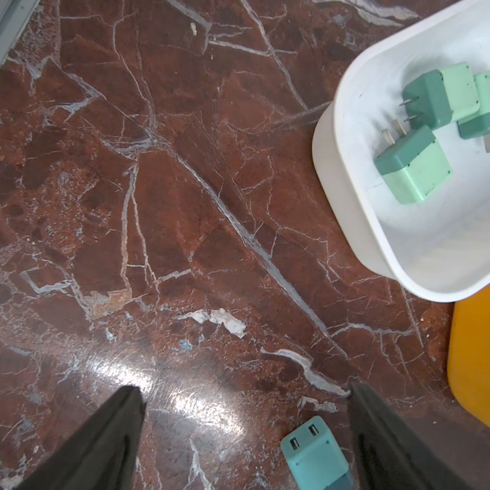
Against the white bin @ (x=445, y=243), is the teal-green plug @ (x=413, y=165) down or up in the picture?
Answer: up
The white bin @ (x=445, y=243) is where the teal blue plastic plug @ (x=317, y=463) has to end up. Which way does it move, left or right?
Answer: right
From the camera's view, does the teal-green plug @ (x=413, y=165) sit to the right or to the left of the teal blue plastic plug @ (x=317, y=463)?
Answer: right
Is 100 mm forward too far, in the sense that the gripper's fingertips would go past the teal blue plastic plug @ (x=317, y=463)?
Answer: yes
Which vertical direction in the frame gets the teal-green plug @ (x=413, y=165) over to the teal blue plastic plug @ (x=317, y=463)?
Answer: down
